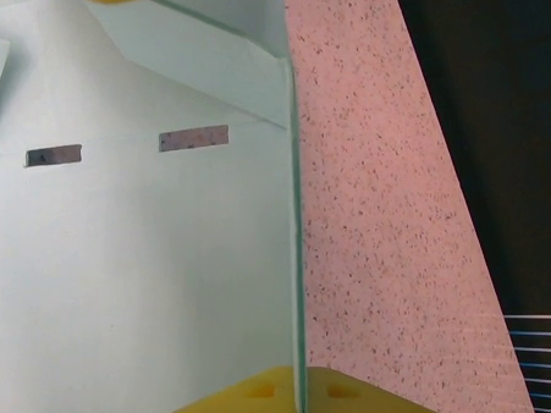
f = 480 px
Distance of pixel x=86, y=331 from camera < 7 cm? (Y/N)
N
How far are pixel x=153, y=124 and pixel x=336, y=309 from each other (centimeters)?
14.0 cm
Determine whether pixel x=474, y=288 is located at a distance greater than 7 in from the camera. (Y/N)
Y
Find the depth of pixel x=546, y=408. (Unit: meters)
0.447 m
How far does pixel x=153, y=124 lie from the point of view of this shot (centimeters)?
17.6 cm
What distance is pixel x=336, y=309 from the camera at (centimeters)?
25.6 cm
